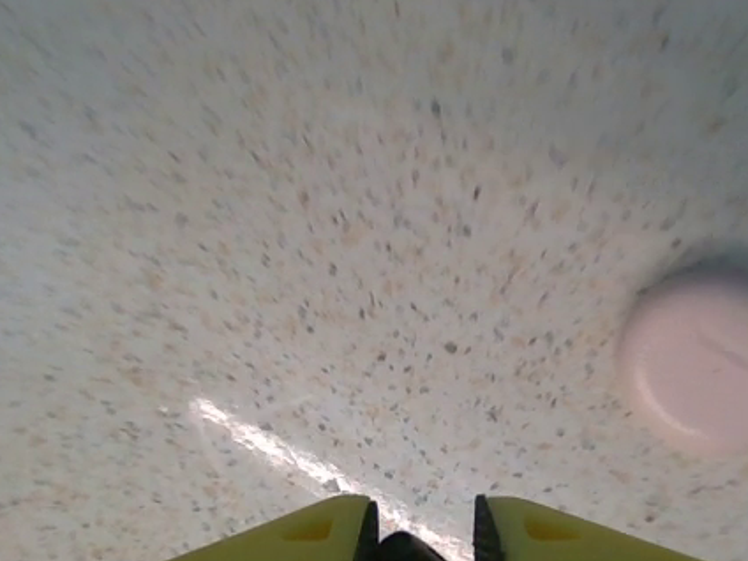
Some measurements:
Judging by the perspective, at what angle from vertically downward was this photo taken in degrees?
19
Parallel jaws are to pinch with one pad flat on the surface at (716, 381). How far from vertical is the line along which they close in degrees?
3
